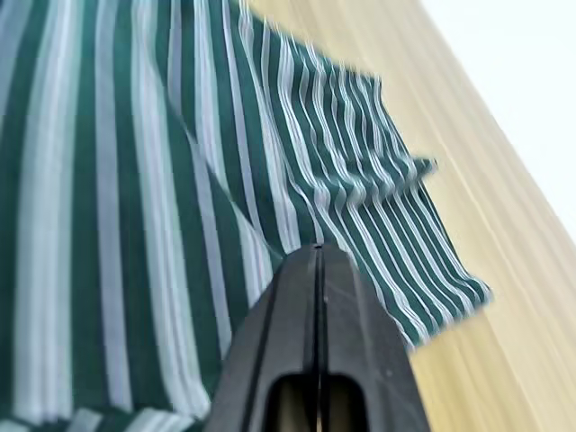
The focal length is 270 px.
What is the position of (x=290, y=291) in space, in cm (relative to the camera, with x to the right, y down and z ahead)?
(-0.1, 1.5, 6.7)

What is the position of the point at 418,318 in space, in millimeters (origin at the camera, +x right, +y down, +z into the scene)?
(97, 68, 212)

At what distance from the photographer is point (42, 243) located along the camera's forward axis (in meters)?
0.11

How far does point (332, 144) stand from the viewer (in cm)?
24.3

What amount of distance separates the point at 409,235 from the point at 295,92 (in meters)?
0.17

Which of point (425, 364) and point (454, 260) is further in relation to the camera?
point (454, 260)

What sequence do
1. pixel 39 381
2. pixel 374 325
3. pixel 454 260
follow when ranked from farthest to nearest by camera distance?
pixel 454 260 > pixel 39 381 > pixel 374 325

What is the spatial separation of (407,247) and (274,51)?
0.681ft

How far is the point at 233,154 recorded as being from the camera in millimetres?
171

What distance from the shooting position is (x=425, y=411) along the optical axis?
5.1 centimetres

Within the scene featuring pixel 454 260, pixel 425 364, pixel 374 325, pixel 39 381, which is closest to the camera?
pixel 374 325

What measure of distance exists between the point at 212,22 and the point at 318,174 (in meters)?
0.14

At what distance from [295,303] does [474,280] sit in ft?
0.92

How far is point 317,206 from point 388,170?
0.11m

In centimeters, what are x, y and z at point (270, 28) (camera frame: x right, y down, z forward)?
(-2.1, -18.2, 24.7)

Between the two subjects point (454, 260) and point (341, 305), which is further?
point (454, 260)

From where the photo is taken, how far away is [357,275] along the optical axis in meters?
0.07

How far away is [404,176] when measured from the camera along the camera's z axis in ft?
0.92

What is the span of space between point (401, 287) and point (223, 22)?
251 millimetres

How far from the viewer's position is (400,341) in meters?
0.06

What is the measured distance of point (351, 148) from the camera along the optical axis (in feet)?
0.84

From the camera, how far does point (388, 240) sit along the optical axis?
23.2 cm
